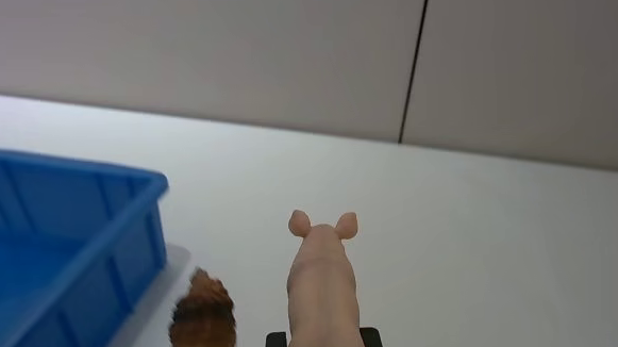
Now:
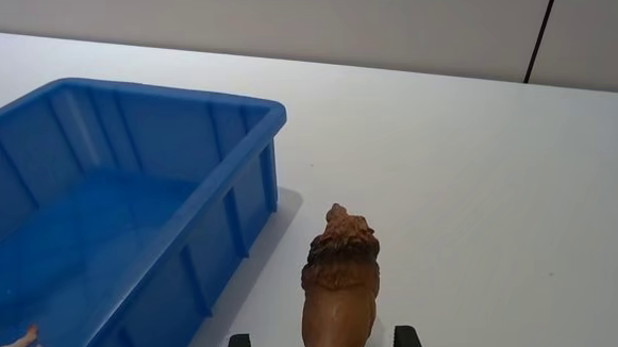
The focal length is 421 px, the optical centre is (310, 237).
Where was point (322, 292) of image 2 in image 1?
[182, 346]
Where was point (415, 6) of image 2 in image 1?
[299, 78]
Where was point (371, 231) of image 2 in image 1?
[225, 292]
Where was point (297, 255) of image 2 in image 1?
hidden
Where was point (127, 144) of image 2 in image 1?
[16, 207]
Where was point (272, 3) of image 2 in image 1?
[172, 68]
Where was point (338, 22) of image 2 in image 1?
[233, 88]
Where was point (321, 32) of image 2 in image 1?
[219, 95]
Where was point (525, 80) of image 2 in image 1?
[399, 139]
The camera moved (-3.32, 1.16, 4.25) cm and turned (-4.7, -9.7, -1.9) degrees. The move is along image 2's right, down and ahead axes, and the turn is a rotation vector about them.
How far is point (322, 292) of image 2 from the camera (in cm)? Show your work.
In image 1: (182, 346)
Lens distortion: small
With the camera's turn undone = (182, 346) rotated by (4.7, 9.7, 1.9) degrees = (255, 304)
Shift in x = 255 - 322 = -67 px
Pixels from centre = 255 - 310 = -55 px
Depth = (focal length * move right - pixels from centre * move ahead) / shift = (421 * (-3.32) - (-55) * 4.25) / (-67) = (-1397.72 - (-233.75)) / (-67) = -1163.97 / (-67) = 17.4 cm
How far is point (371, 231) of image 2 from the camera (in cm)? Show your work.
In image 1: (225, 292)
Lens distortion: small
With the camera's turn undone = (225, 292) rotated by (4.7, 9.7, 1.9) degrees = (297, 255)
Shift in x = 297 - 371 = -74 px
Pixels from centre = 297 - 310 = -13 px
Depth = (focal length * move right - pixels from centre * move ahead) / shift = (421 * (-3.32) - (-13) * 4.25) / (-74) = (-1397.72 - (-55.25)) / (-74) = -1342.47 / (-74) = 18.1 cm
